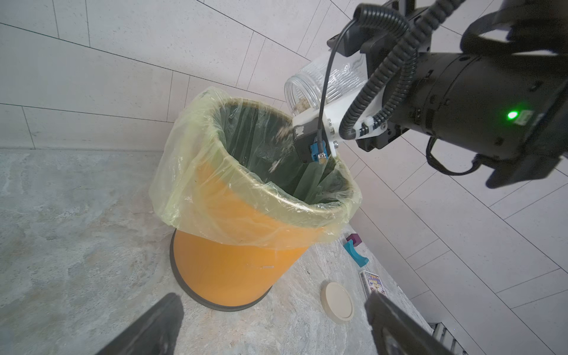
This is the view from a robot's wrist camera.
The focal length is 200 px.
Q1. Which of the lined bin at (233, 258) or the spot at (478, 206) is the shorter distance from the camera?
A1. the lined bin at (233, 258)

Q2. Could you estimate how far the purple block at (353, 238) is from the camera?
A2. about 620 mm

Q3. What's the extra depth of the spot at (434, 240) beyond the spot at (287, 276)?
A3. about 146 mm

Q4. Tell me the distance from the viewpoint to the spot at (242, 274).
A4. about 278 mm

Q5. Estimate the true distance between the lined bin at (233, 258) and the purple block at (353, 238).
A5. about 475 mm

